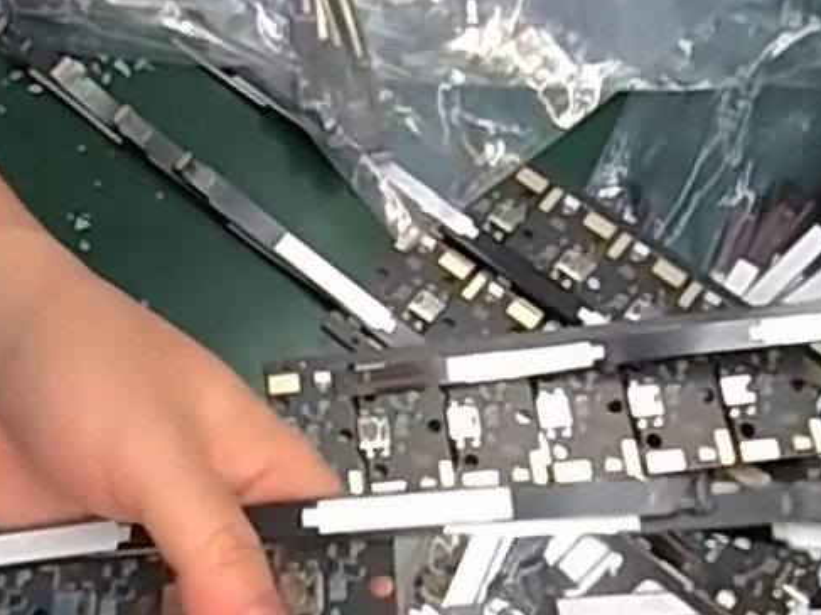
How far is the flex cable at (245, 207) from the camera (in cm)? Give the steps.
Edge pixels: (52, 66), (403, 344)
Physical size ~ 11.9 cm
Size in pixels = sqrt((403 - 52)**2 + (344 - 66)**2) = 448 px
Focal length ~ 1090 px
Depth = focal length * physical size / size in pixels = 1090 * 11.9 / 448 = 29.0 cm
